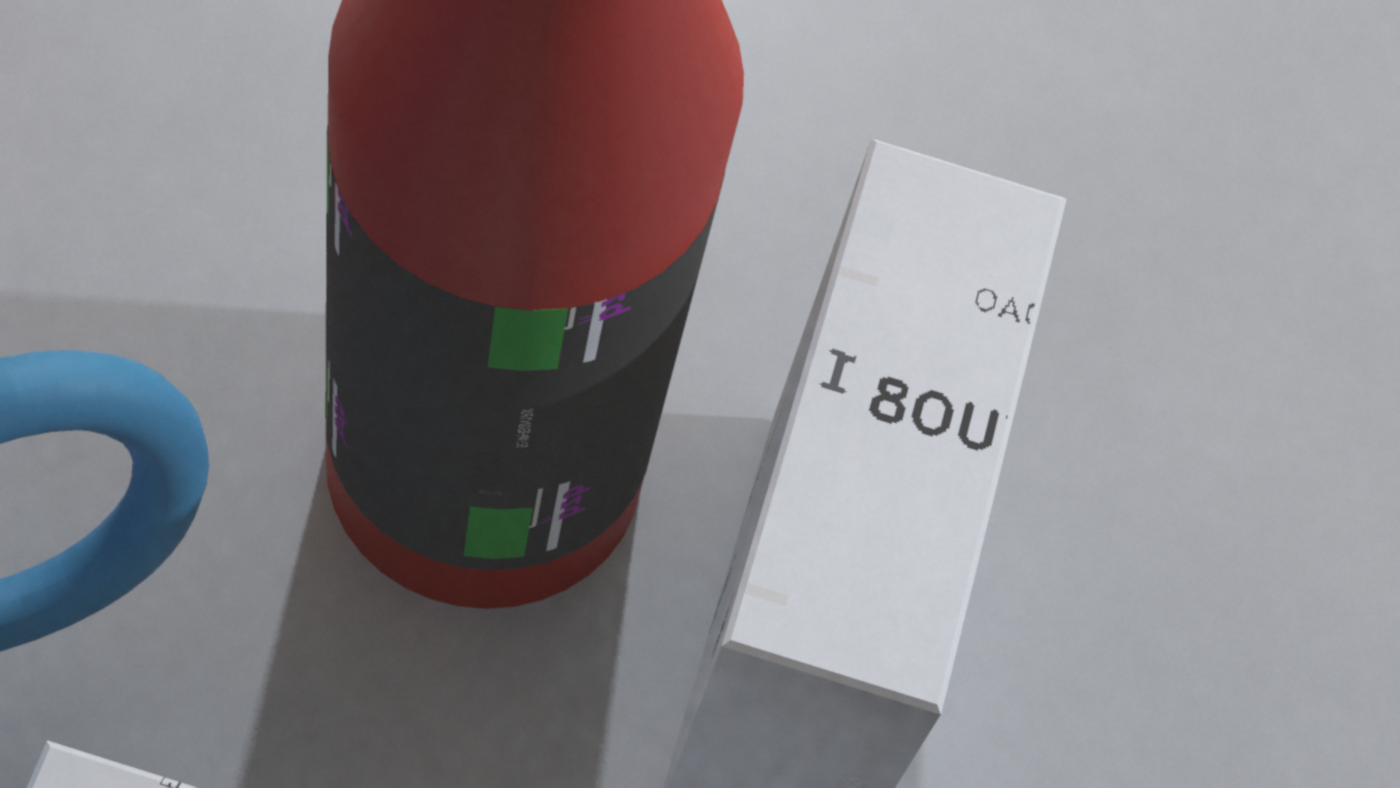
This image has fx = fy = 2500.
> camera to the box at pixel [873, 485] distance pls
12.2 inches.
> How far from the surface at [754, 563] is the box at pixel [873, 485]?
0.7 inches.
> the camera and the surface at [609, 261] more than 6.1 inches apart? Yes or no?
Yes.
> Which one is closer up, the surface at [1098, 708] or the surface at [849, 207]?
The surface at [849, 207].
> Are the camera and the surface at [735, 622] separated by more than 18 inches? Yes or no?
No.
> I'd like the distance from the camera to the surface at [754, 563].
11.9 inches.
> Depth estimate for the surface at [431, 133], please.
11.1 inches.
